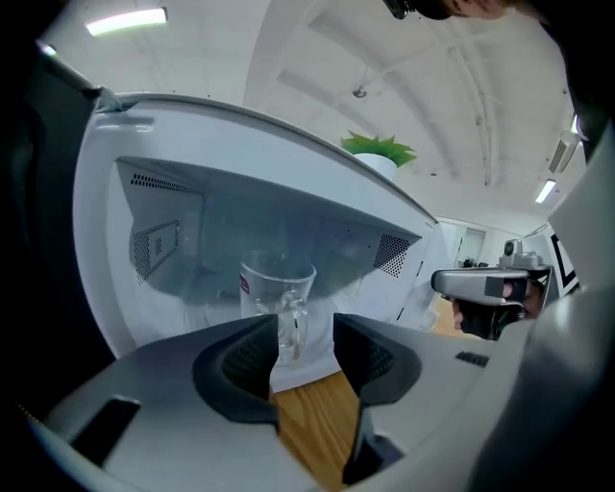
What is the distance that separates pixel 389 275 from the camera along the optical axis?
20.5 centimetres

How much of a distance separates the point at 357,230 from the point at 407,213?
132mm

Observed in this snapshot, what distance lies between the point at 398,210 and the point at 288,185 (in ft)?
0.359

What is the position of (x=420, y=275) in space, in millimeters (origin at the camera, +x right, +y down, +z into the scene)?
(173, 47, 190)

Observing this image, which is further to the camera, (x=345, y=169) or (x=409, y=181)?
(x=409, y=181)

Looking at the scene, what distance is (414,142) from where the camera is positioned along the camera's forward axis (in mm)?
3198

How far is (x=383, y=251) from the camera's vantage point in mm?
217

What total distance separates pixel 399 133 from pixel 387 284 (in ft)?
16.274

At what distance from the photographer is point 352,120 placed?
10.361 ft

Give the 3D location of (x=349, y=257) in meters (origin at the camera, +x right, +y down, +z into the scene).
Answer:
(0.081, 0.023, 0.281)

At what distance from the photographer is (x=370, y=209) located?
0.112 meters

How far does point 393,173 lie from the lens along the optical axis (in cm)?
25.8

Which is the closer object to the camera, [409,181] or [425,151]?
[425,151]

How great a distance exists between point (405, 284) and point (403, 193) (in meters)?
0.143

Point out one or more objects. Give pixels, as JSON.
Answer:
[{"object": "clear glass cup", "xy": [277, 293]}]

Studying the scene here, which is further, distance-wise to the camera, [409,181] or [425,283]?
[409,181]

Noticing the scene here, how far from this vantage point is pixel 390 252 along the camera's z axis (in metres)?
0.208

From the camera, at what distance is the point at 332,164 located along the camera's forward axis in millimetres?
88
